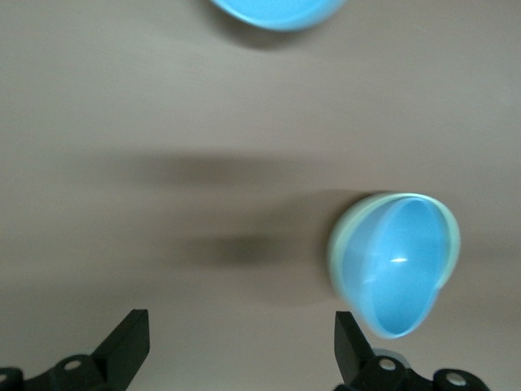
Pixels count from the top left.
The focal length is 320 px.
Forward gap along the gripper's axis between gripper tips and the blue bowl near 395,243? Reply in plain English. The remaining forward travel before the fingers are even with the blue bowl near 395,243 is 0.176 metres.
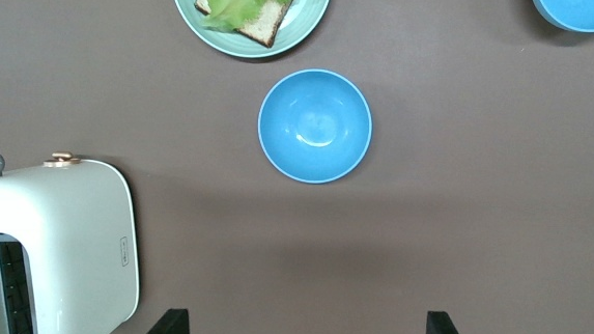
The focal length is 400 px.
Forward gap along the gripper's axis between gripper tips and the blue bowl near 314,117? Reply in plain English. The remaining forward travel before the fingers are even with the blue bowl near 314,117 is 0.361 metres.
